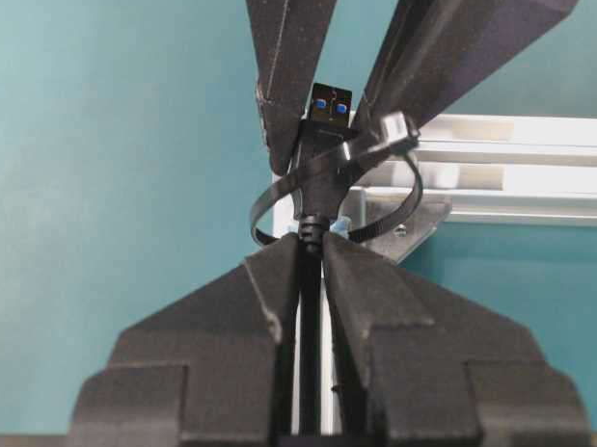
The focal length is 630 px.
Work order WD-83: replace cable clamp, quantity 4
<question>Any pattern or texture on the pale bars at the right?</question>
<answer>They have long parallel ridges and grooves running along them.</answer>
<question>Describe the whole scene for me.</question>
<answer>A black USB plug with a blue insert is between two dark fingers reaching in from the top, with its black cable running down between the dark gripper fingers at the bottom. A dark loop curves around the plug area. Behind it are a teal surface and pale, metallic-looking rails.</answer>
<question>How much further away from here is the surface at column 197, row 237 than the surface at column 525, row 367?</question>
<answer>roughly 146 mm</answer>
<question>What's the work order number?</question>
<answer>The work order number is WD-83.</answer>
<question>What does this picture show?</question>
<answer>It shows a black USB plug and cable held among dark gripper fingers over a teal surface.</answer>
